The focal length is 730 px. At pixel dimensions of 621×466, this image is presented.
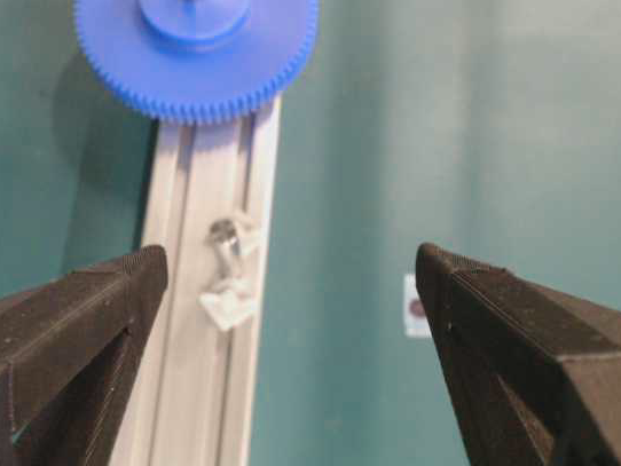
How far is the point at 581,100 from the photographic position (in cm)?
42.1

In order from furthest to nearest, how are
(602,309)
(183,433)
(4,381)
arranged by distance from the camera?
(183,433)
(602,309)
(4,381)

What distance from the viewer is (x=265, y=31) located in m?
0.355

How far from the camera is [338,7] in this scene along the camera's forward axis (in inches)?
17.04

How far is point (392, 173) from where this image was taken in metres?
0.398

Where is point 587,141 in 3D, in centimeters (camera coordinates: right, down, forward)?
(15.7, -5.2, 41.2)

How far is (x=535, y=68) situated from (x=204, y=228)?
0.218m

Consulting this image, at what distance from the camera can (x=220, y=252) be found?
1.003ft

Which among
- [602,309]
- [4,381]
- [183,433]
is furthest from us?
[183,433]

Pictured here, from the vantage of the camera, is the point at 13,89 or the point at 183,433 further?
the point at 13,89

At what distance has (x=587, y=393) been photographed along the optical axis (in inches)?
3.56

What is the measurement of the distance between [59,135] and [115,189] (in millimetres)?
45

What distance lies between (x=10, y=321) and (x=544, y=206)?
336mm

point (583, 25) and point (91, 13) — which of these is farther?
point (583, 25)

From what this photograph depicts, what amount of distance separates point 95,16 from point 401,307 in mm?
208

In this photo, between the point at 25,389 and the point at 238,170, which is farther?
the point at 238,170

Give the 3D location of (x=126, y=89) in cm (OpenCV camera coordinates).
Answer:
(-8.8, -6.9, 35.1)

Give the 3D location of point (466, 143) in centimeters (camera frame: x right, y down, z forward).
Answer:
(8.7, -5.0, 40.7)

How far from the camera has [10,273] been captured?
36.2 cm

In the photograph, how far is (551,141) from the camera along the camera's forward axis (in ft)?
1.346

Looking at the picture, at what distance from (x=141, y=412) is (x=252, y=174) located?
127 mm

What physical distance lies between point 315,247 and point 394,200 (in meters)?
0.051

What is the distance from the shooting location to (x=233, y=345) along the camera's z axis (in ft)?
1.125
